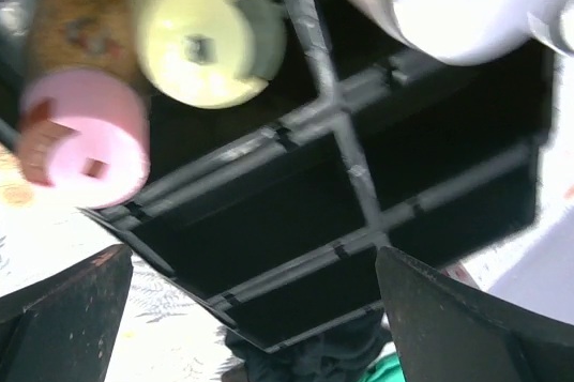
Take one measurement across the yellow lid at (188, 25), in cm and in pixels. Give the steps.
Actual span ≈ 4.7 cm
Endpoints: (136, 25), (283, 25)
Apparent span = 283 - 136 = 147 px
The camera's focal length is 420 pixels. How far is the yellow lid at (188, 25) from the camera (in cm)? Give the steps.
Distance from the camera = focal length × actual span / apparent span = 420 × 4.7 / 147 = 13.4 cm
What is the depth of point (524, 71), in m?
0.301
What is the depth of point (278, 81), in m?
0.207
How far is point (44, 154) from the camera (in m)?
0.151
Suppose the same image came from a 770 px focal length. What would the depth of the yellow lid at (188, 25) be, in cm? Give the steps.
Distance from the camera = focal length × actual span / apparent span = 770 × 4.7 / 147 = 24.6 cm
